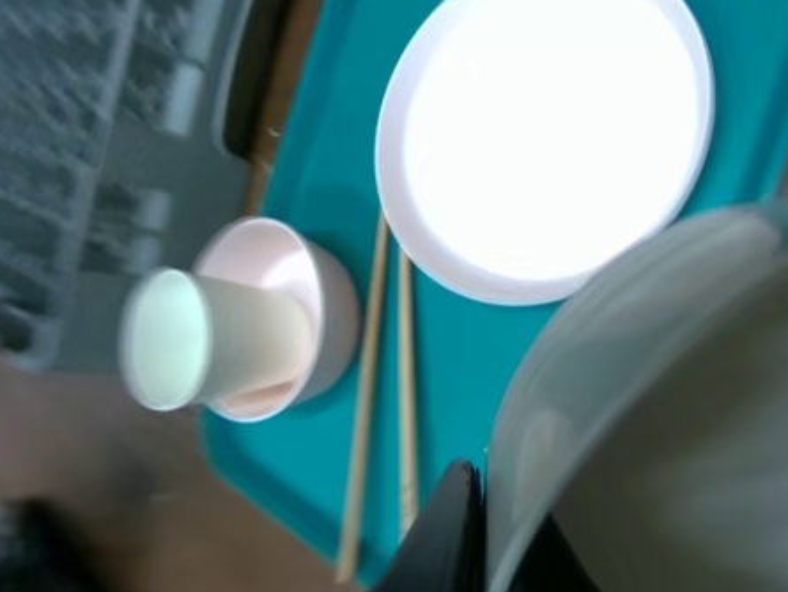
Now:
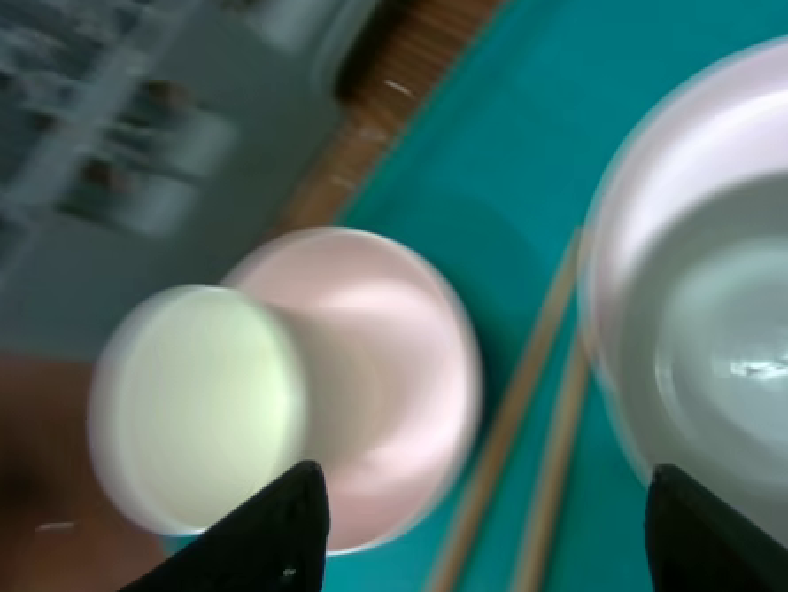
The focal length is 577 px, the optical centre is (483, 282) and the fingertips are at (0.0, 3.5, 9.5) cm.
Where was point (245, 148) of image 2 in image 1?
[185, 204]
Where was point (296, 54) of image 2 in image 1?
[190, 135]
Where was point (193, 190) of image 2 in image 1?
[158, 240]
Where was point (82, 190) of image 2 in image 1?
[91, 257]
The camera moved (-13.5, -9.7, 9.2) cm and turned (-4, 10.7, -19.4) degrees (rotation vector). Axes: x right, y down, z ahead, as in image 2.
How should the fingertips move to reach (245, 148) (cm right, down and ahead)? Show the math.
Same point in image 1: (185, 204)
Lens distortion: small
Corrected for the turn = (185, 204) rotated by (4, -10.7, 19.4) degrees = (85, 23)
Parallax in x = 85 − 245 = -160 px
Pixels from centre = 85 − 483 = -398 px
Depth = (focal length × move right − pixels from centre × move ahead) ÷ parallax = (577 × (-13.5) − (-398) × 9.2) ÷ (-160) = (-7789.5 − (-3661.6)) ÷ (-160) = -4127.9 ÷ (-160) = 25.8 cm
Right of the camera = (x − centre x) × depth ÷ focal length = (245 − 483) × 25.8 ÷ 577 = -10.6 cm
Down from the camera = (y − centre y) × depth ÷ focal length = (148 − 282) × 25.8 ÷ 577 = -6.0 cm
From the fingertips = (right, down, depth) − fingertips = (-10.6, -6.0, 25.8) − (0.0, 3.5, 9.5) = (-10.6, -9.5, 16.3) cm
Is that point where the fingertips would close? no
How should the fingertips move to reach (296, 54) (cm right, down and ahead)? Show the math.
Same point in image 1: (190, 135)
Lens distortion: small
Corrected for the turn = (190, 135) rotated by (4, -10.7, 19.4) degrees = (116, -51)
Parallax in x = 116 − 296 = -180 px
Pixels from centre = 116 − 483 = -367 px
Depth = (focal length × move right − pixels from centre × move ahead) ÷ parallax = (577 × (-13.5) − (-367) × 9.2) ÷ (-180) = (-7789.5 − (-3376.4)) ÷ (-180) = -4413.1 ÷ (-180) = 24.5 cm
Right of the camera = (x − centre x) × depth ÷ focal length = (296 − 483) × 24.5 ÷ 577 = -7.9 cm
Down from the camera = (y − centre y) × depth ÷ focal length = (54 − 282) × 24.5 ÷ 577 = -9.7 cm
From the fingertips = (right, down, depth) − fingertips = (-7.9, -9.7, 24.5) − (0.0, 3.5, 9.5) = (-7.9, -13.2, 15.0) cm
Is that point where the fingertips would close? no
